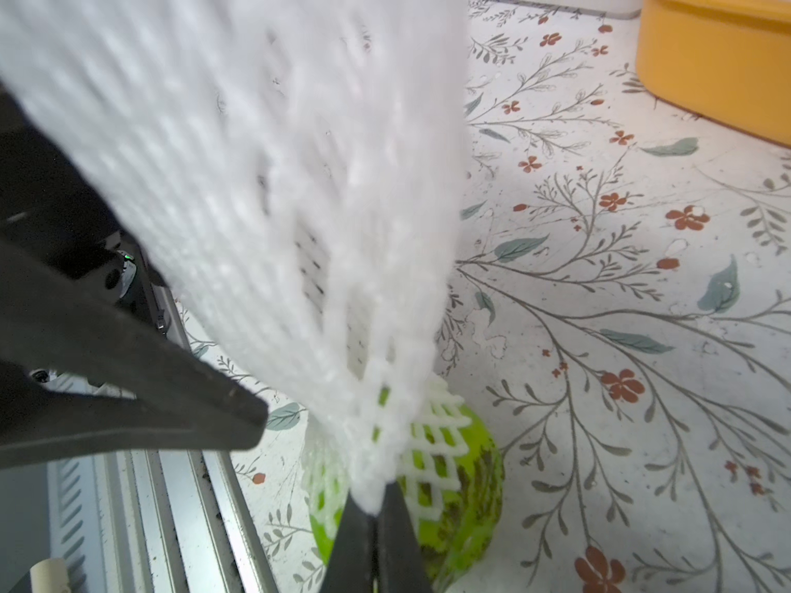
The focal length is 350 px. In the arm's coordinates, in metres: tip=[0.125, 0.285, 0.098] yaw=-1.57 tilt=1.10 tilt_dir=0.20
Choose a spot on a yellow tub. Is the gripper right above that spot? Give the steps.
Yellow tub: at (768, 66)
Going straight down, the gripper lands at: (445, 525)
Offset right in the image: about 0.182 m
Offset up in the image: about 0.168 m
Image right, in the arm's axes = (cos(yaw), sin(yaw)) = (cos(-1.57), sin(-1.57)) = (0.001, -1.000)
Image up, in the arm's axes = (-sin(yaw), cos(yaw)) = (1.000, 0.001)
Move = offset right * image right + offset up * image up = 0.182 * (0.001, -1.000) + 0.168 * (1.000, 0.001) = (0.168, -0.182) m
Target = tip + move = (0.125, 0.285) + (0.168, -0.182) = (0.293, 0.103) m
Length of the move = sqrt(0.168^2 + (-0.182)^2) = 0.248 m
Lined up (within 0.02 m)? 0.248 >= 0.02, so no
